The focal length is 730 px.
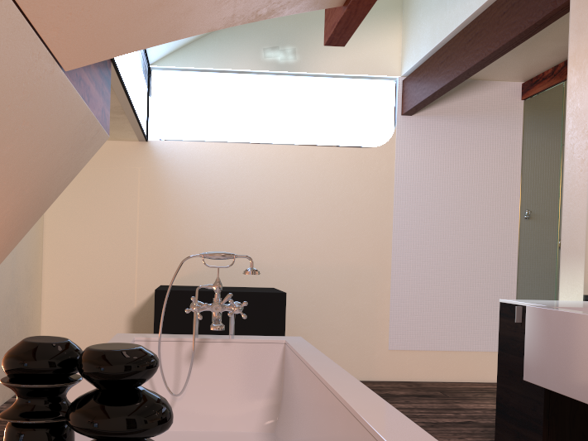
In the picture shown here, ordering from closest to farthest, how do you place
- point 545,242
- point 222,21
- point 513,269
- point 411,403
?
point 222,21, point 411,403, point 545,242, point 513,269

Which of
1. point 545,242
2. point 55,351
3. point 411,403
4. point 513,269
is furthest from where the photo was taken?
point 513,269

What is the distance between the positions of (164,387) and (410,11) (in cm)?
417

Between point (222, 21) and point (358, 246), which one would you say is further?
point (358, 246)

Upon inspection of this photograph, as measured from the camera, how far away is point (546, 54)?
5.53 meters

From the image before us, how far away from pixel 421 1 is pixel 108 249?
3091 mm

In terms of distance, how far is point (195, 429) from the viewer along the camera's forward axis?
9.45ft

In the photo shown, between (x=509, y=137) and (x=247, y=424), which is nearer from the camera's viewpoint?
(x=247, y=424)

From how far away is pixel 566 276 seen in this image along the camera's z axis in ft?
10.9

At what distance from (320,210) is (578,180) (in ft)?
9.71

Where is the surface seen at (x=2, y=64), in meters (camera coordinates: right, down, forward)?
(-0.73, -0.39, 1.83)

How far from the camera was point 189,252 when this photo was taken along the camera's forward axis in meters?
5.88

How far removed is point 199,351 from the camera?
9.78ft

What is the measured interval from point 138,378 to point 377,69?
17.9 feet

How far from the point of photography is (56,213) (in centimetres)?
576

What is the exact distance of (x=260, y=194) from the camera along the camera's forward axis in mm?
5986

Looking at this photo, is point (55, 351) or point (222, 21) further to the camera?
point (222, 21)

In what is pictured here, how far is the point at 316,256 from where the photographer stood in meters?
6.02

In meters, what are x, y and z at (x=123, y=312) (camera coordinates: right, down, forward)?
(-1.37, 0.74, 5.79)

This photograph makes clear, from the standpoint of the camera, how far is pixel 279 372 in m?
3.00

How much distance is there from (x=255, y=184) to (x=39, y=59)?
3.98 m

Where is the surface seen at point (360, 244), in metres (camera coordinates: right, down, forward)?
(0.54, 0.20, 6.07)

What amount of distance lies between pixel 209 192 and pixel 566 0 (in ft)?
10.4
